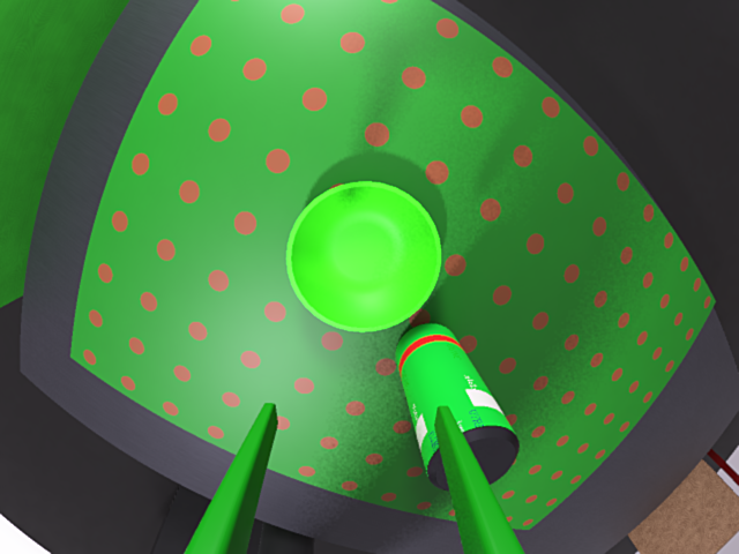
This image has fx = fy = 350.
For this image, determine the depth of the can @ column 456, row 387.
7.4 inches
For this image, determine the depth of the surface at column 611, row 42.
30.6 inches
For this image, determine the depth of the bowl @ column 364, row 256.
10.0 inches
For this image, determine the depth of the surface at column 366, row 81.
8.6 inches
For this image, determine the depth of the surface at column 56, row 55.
8.5 inches
